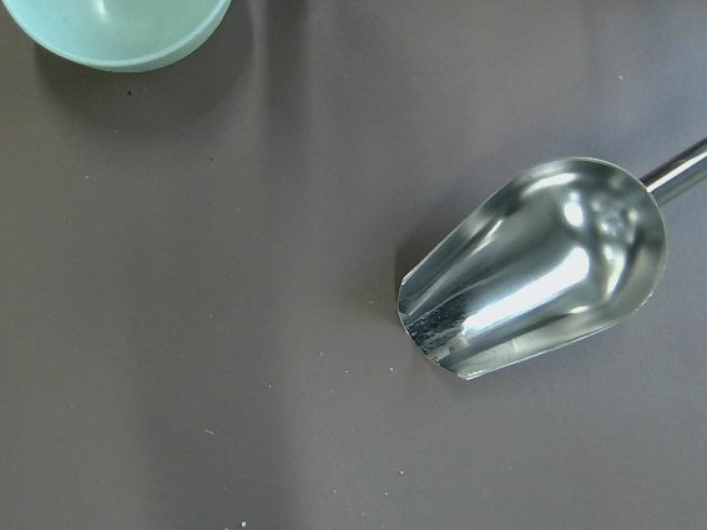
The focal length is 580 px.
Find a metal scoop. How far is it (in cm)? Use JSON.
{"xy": [559, 256], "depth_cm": 32.4}
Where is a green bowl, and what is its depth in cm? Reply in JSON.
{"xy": [107, 19], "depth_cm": 35.1}
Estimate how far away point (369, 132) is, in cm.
35.4
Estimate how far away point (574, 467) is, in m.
0.351
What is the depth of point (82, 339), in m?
0.358
